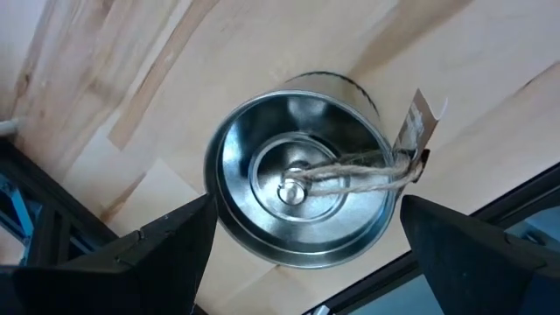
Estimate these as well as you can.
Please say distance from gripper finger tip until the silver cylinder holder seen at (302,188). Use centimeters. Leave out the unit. 0.9
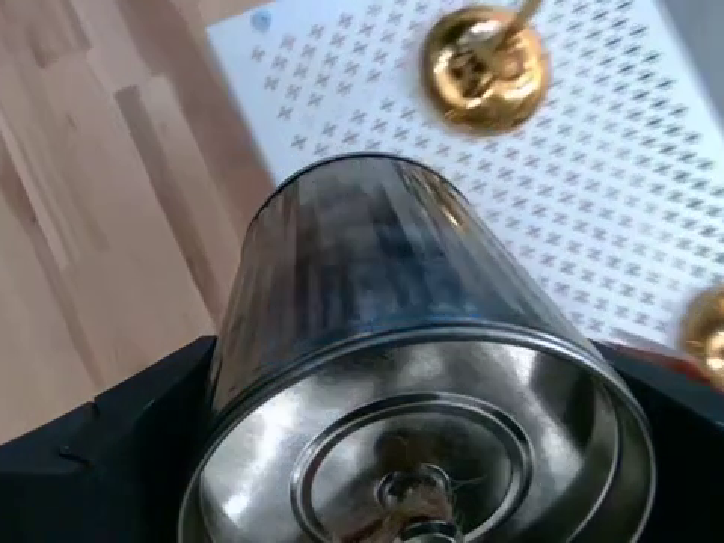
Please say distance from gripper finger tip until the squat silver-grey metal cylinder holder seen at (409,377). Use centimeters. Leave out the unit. 3.4
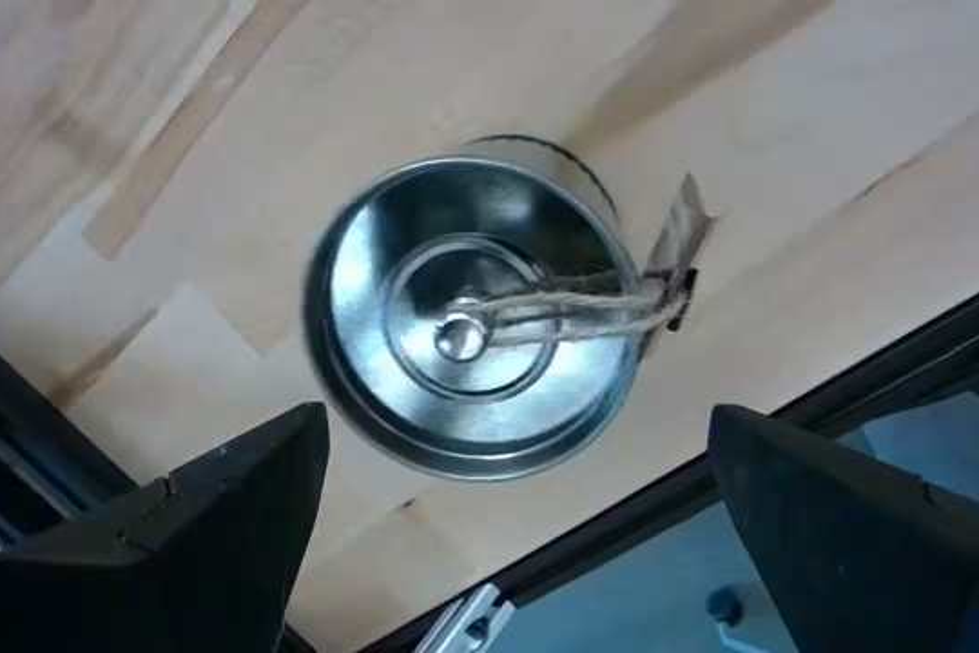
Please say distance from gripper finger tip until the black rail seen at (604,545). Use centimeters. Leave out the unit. 16.9
